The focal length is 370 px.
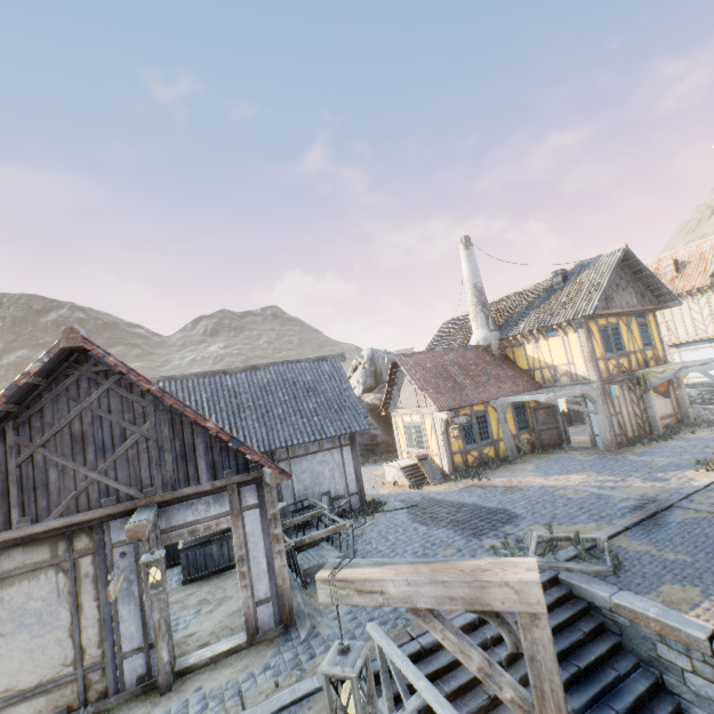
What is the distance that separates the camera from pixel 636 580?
6804 mm

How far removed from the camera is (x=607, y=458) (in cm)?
1471

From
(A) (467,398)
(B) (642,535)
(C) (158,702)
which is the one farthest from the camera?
(A) (467,398)

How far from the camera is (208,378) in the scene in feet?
44.5

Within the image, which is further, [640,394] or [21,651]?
[640,394]

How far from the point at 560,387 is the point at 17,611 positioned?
1868 cm

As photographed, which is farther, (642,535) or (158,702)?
(642,535)

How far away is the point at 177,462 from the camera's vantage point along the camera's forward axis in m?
6.64

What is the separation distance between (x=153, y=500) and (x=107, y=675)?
2.74 m

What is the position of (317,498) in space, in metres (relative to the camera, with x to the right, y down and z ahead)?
(-1.43, 5.07, 13.07)

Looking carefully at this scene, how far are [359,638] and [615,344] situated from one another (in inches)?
659

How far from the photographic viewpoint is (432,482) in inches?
602

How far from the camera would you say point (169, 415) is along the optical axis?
671 cm

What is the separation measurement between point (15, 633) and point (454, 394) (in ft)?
48.9

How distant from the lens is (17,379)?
542 centimetres

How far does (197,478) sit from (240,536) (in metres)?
1.44

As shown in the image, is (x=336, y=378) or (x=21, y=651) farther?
(x=336, y=378)

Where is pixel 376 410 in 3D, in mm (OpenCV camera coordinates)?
(1279, 3586, 24177)

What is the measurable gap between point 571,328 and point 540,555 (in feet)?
37.9

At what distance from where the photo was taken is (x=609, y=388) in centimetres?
1621

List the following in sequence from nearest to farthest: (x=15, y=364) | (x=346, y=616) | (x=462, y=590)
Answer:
(x=462, y=590) → (x=346, y=616) → (x=15, y=364)

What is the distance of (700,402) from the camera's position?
74.8 feet

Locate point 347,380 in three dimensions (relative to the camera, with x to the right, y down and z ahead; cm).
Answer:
(-37, 100, 1491)
